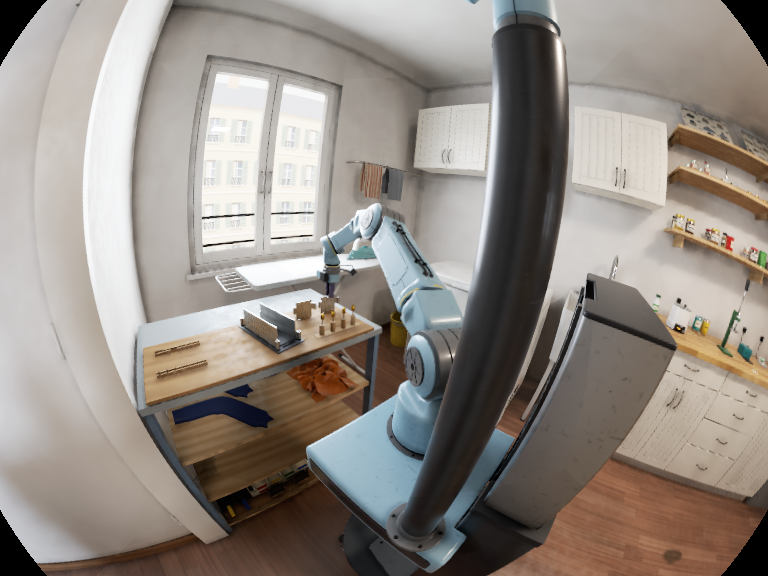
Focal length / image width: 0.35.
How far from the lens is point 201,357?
64.0 cm

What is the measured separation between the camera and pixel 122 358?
447 mm

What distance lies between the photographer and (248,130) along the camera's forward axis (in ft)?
11.589

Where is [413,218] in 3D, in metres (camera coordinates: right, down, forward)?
(0.292, -0.688, 2.575)

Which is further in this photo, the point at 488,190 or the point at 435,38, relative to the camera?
the point at 435,38

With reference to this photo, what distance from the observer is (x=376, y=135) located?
192.8cm

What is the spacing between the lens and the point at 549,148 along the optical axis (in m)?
0.112

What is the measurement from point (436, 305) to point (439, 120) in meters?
2.023

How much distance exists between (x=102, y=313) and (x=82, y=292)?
7.6 centimetres

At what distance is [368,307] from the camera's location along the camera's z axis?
2470mm

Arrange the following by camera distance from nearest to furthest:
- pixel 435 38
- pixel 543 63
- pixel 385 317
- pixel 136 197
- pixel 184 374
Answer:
pixel 543 63, pixel 184 374, pixel 136 197, pixel 435 38, pixel 385 317

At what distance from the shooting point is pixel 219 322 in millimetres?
872

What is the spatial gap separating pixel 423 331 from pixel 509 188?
1.031 ft

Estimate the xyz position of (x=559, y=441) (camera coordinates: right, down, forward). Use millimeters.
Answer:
(172, 150, 192)

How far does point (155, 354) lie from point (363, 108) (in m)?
2.043

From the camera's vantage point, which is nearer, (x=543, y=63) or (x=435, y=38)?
(x=543, y=63)

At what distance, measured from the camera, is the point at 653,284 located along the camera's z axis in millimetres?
1199

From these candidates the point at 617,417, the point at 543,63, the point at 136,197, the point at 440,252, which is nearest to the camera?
the point at 543,63

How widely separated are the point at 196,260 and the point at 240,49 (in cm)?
131.3

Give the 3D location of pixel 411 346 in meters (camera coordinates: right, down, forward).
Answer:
(0.044, 0.094, 0.423)

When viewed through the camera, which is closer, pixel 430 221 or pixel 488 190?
pixel 488 190

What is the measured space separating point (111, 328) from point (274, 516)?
103.2cm

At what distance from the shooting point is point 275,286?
1.183m
